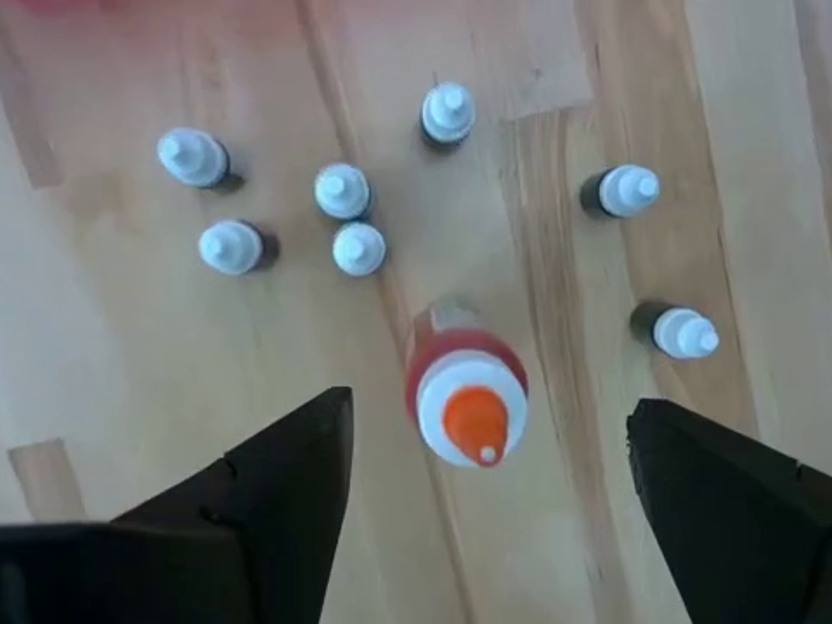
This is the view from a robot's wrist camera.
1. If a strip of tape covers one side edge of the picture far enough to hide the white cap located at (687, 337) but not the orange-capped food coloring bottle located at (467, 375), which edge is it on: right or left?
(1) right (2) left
1
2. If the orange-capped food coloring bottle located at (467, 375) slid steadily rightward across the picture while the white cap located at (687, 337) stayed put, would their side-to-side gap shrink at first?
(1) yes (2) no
1
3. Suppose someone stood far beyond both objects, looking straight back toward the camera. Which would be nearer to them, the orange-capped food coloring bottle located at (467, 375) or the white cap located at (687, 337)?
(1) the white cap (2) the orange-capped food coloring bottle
1
